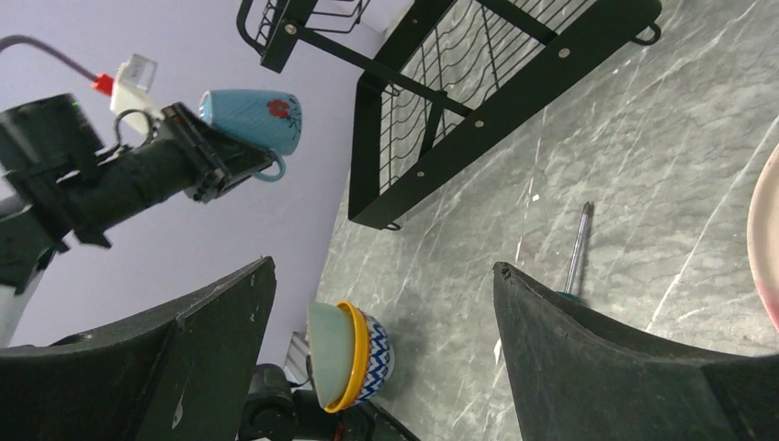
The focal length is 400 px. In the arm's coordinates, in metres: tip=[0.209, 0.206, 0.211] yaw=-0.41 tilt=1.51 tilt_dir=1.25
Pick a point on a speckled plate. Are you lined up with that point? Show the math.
Speckled plate: at (761, 211)
Going straight down, the gripper lands at: (674, 348)
Gap right in the image ≈ 0.071 m
Gap up in the image ≈ 0.054 m
Image right, in the arm's axes = (cos(yaw), sin(yaw)) = (cos(-0.41), sin(-0.41)) = (0.917, -0.399)
Image up, in the arm's axes = (-sin(yaw), cos(yaw)) = (0.399, 0.917)
Move = gap right · image right + gap up · image up = 0.071 · (0.917, -0.399) + 0.054 · (0.399, 0.917) = (0.087, 0.021) m
Target = tip + move = (0.209, 0.206) + (0.087, 0.021) = (0.296, 0.227) m
Distance to move = √(0.087² + 0.021²) = 0.089 m
Lined up (within 0.02 m)? 0.089 ≥ 0.02, so no
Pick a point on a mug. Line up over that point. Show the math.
Mug: at (255, 115)
Going straight down, the gripper lands at: (674, 348)
Gap right in the image ≈ -0.241 m
Gap up in the image ≈ 0.293 m
Image right, in the arm's axes = (cos(yaw), sin(yaw)) = (cos(-0.41), sin(-0.41)) = (0.917, -0.399)
Image up, in the arm's axes = (-sin(yaw), cos(yaw)) = (0.399, 0.917)
Move = gap right · image right + gap up · image up = -0.241 · (0.917, -0.399) + 0.293 · (0.399, 0.917) = (-0.104, 0.365) m
Target = tip + move = (0.209, 0.206) + (-0.104, 0.365) = (0.105, 0.571) m
Distance to move = √((-0.104)² + 0.365²) = 0.380 m
Lined up before the move (within 0.02 m)? 0.380 ≥ 0.02, so no
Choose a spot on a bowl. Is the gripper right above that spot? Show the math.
Bowl: at (331, 328)
Going straight down, the gripper lands at: (674, 348)
Gap right in the image ≈ -0.283 m
Gap up in the image ≈ 0.075 m
Image right, in the arm's axes = (cos(yaw), sin(yaw)) = (cos(-0.41), sin(-0.41)) = (0.917, -0.399)
Image up, in the arm's axes = (-sin(yaw), cos(yaw)) = (0.399, 0.917)
Move = gap right · image right + gap up · image up = -0.283 · (0.917, -0.399) + 0.075 · (0.399, 0.917) = (-0.230, 0.182) m
Target = tip + move = (0.209, 0.206) + (-0.230, 0.182) = (-0.021, 0.388) m
Distance to move = √((-0.230)² + 0.182²) = 0.293 m
Lined up (within 0.02 m)? 0.293 ≥ 0.02, so no
